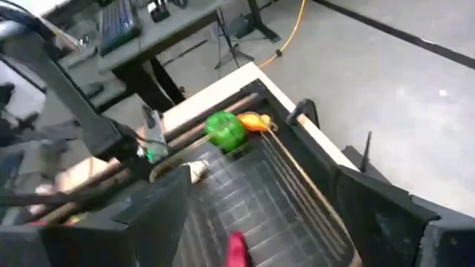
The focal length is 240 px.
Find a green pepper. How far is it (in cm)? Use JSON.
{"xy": [225, 130], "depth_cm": 50.4}
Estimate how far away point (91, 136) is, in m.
0.50
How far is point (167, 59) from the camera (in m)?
2.85
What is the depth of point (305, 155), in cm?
48.4
